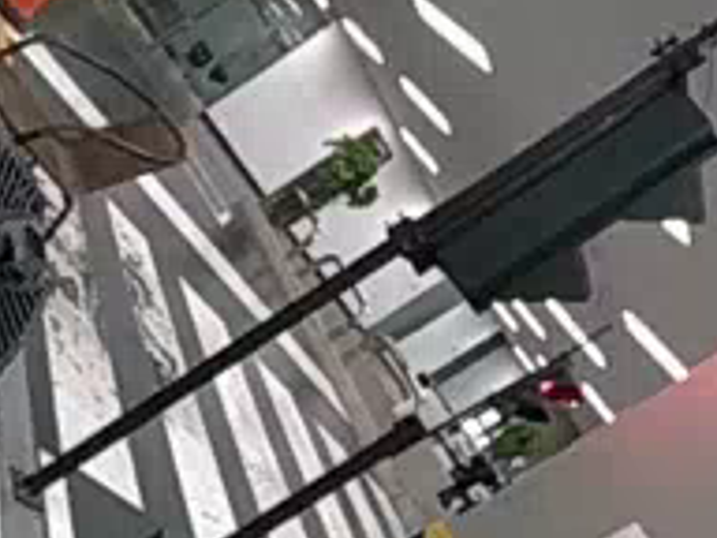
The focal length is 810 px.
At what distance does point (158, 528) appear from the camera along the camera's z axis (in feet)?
8.538

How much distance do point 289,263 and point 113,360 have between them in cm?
341.6

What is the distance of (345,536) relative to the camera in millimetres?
4773

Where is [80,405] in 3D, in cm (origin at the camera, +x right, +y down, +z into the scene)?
(-91.1, 44.5, 259.7)

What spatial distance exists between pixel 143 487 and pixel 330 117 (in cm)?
413.7

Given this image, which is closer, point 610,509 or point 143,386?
point 610,509

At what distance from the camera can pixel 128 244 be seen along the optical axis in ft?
13.889

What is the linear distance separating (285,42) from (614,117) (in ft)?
15.351

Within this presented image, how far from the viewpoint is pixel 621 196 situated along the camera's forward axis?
1.938 metres

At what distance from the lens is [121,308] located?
11.522ft

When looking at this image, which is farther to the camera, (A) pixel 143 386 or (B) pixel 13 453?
(A) pixel 143 386

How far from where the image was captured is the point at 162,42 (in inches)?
232.61

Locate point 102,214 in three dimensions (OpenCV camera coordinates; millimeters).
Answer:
(-1329, -280, 4107)

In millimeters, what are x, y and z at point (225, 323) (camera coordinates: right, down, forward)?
(-875, 352, 5263)

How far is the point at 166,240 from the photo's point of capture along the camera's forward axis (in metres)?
5.058

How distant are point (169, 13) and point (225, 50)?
493 mm

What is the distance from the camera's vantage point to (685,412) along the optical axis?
2.238 m

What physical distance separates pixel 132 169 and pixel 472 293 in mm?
1127

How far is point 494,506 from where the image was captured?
2299 millimetres

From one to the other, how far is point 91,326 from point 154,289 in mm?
1102
